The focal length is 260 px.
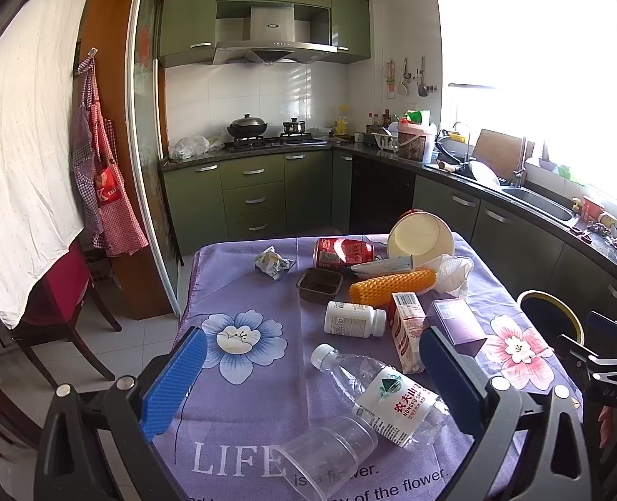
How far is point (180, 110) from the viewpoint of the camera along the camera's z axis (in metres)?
1.719

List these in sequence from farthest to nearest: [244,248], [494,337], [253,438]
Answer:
[244,248]
[494,337]
[253,438]

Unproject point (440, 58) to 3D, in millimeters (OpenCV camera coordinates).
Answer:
(913, -1365, 1240)

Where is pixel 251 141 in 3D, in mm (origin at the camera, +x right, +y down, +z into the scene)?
(-449, -859, 1854)

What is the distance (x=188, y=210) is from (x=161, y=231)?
1.112 feet

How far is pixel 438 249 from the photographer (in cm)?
43.6

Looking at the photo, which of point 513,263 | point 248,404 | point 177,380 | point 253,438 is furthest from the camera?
point 513,263

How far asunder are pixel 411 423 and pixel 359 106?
2465 mm

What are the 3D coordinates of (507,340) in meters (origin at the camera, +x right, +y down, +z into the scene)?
(0.329, 0.146, 0.309)

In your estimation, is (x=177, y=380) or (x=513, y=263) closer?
(x=177, y=380)

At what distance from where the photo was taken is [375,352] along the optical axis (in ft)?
1.068

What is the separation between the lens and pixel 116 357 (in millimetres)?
1027

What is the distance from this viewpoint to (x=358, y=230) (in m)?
1.811

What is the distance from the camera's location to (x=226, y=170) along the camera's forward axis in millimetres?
1648

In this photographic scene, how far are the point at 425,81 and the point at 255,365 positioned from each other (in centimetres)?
202.6

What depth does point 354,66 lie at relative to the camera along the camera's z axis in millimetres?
1978

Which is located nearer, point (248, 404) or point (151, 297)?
point (248, 404)

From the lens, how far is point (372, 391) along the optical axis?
221mm

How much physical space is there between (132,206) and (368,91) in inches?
81.67

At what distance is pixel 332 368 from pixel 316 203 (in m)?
1.834

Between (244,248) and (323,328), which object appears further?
(244,248)

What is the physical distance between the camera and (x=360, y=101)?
2075 millimetres

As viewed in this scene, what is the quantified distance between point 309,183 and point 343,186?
0.874 ft
